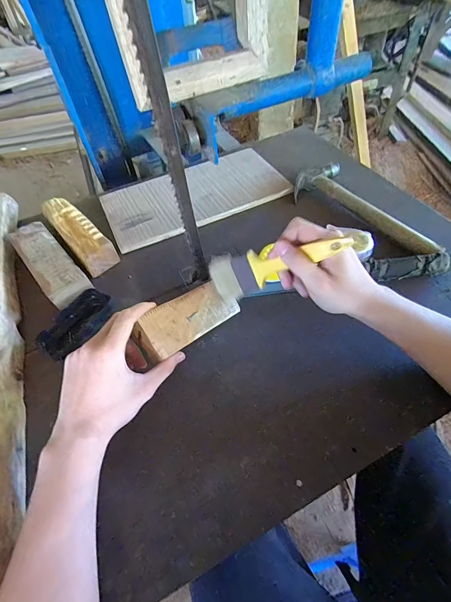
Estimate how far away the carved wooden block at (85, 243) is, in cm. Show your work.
Opposite edges: (53, 198), (110, 269)
Real span across the line of sight ~ 15.9 cm
Span in the image = sqrt((110 - 53)**2 + (269 - 198)**2) = 91 px
Focal length ~ 310 px
Distance from the camera = focal length * real span / span in the image = 310 * 15.9 / 91 = 54.2 cm
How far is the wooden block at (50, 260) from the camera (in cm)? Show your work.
Opposite edges: (20, 227), (76, 298)
Real span across the line of sight ~ 14.5 cm
Span in the image = sqrt((76 - 20)**2 + (298 - 227)**2) = 90 px
Distance from the camera = focal length * real span / span in the image = 310 * 14.5 / 90 = 49.9 cm
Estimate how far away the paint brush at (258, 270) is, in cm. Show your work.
Opposite edges: (209, 272), (352, 245)
Real span across the line of sight ~ 16.6 cm
Span in the image = sqrt((352 - 209)**2 + (272 - 245)**2) = 146 px
Distance from the camera = focal length * real span / span in the image = 310 * 16.6 / 146 = 35.2 cm
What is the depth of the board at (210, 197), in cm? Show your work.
Opposite edges: (109, 227), (277, 170)
Real span across the line of sight ~ 34.5 cm
Span in the image = sqrt((277 - 109)**2 + (227 - 170)**2) = 177 px
Distance from the camera = focal length * real span / span in the image = 310 * 34.5 / 177 = 60.4 cm
